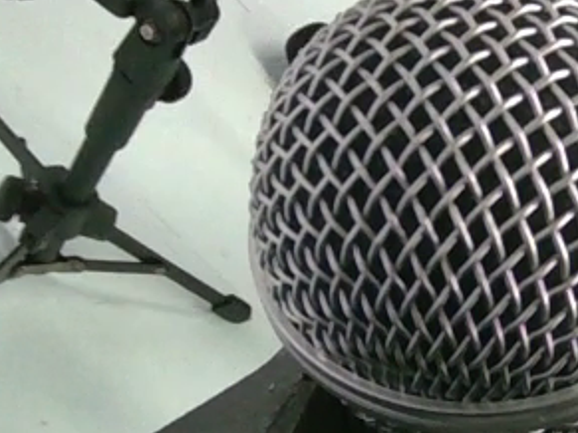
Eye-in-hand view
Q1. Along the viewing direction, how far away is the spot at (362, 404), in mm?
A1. 83

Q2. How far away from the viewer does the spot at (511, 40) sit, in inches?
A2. 2.9

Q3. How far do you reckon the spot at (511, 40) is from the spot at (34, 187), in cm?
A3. 38.6

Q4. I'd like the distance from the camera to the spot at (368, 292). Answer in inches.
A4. 3.0

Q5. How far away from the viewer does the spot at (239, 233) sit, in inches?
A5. 21.8

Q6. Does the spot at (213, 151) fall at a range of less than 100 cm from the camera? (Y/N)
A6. Y

